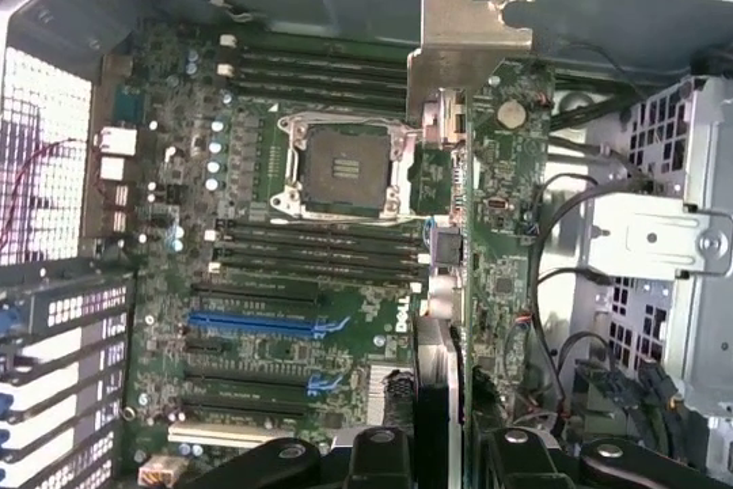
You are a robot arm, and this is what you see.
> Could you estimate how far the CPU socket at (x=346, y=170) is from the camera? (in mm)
380 mm.
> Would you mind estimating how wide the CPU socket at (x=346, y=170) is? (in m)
0.084 m.
